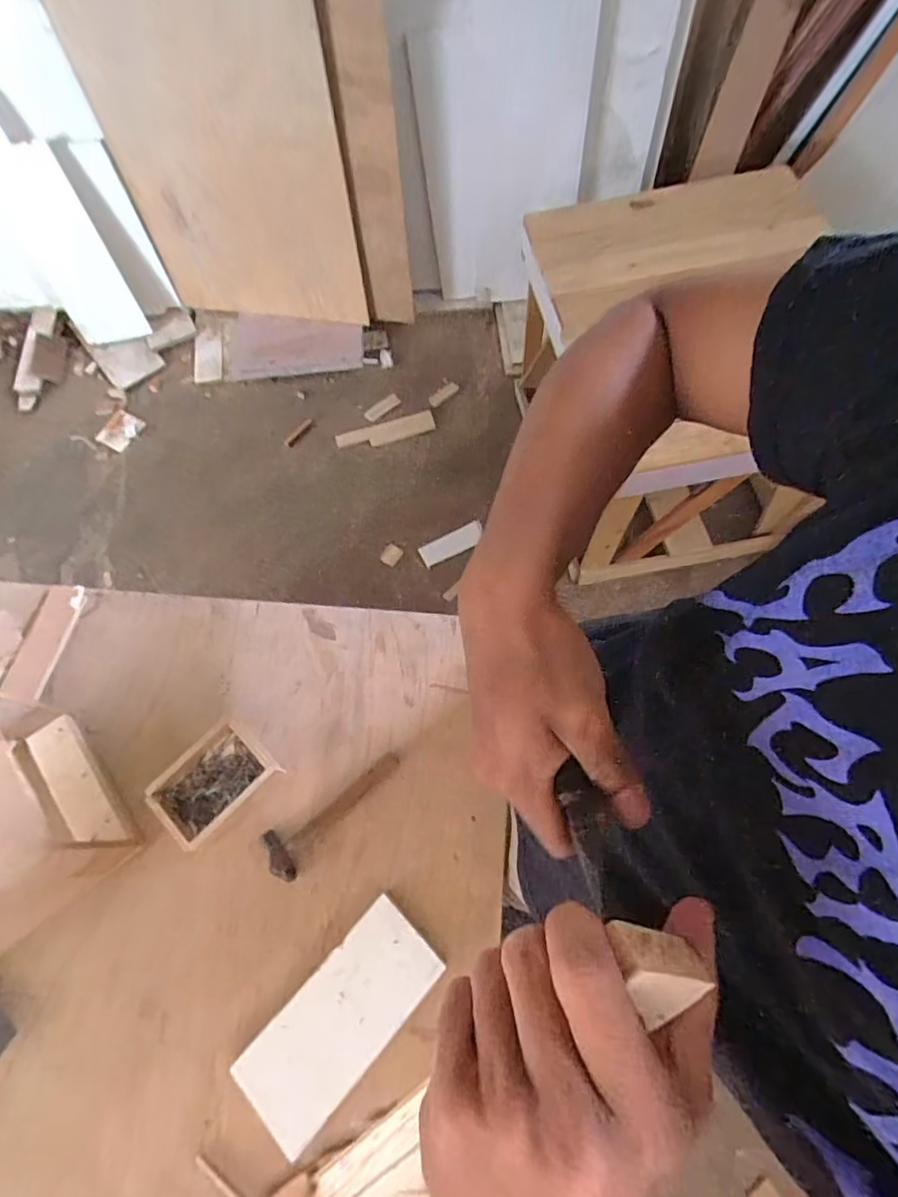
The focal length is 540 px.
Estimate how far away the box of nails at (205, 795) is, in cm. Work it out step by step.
Endpoints: (164, 827), (257, 740)
True span ≈ 15.6 cm
Apparent span = √((257 - 164)² + (827 - 740)²) = 127 px
Depth = focal length · true span / apparent span = 540 · 15.6 / 127 = 66.3 cm
